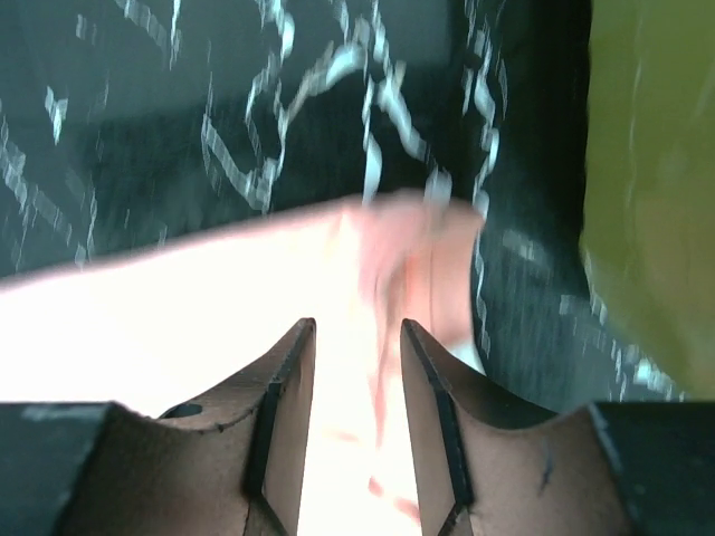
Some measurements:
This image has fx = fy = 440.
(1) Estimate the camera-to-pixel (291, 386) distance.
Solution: 96 millimetres
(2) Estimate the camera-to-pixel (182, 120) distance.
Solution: 175 millimetres
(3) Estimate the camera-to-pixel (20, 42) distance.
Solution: 171 millimetres
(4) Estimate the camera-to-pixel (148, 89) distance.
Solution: 173 millimetres
